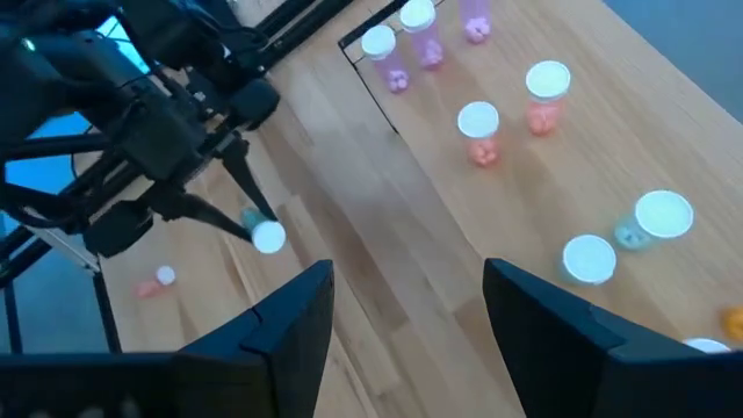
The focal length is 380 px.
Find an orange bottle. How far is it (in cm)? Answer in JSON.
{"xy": [548, 76], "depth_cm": 23.8}
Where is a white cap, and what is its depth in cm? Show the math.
Location: (589, 256)
Opposite edges: (587, 284), (591, 234)
Apparent span = sqrt((591 - 587)^2 + (284 - 234)^2) = 50 px
Real span ≈ 2.7 cm
Depth = focal length * real span / apparent span = 380 * 2.7 / 50 = 20.5 cm
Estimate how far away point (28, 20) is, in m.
0.20
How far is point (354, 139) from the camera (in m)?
0.51
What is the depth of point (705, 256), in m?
0.24
